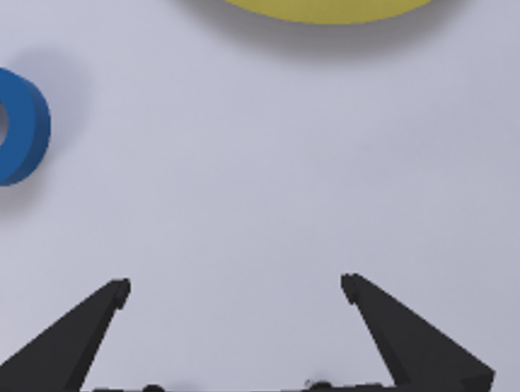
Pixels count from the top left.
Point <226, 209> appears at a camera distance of 23 cm.
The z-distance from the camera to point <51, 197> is 23 cm.
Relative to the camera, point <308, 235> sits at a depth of 23 cm.
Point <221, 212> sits 23 cm from the camera.
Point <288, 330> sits 23 cm from the camera.
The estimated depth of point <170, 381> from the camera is 23 cm.
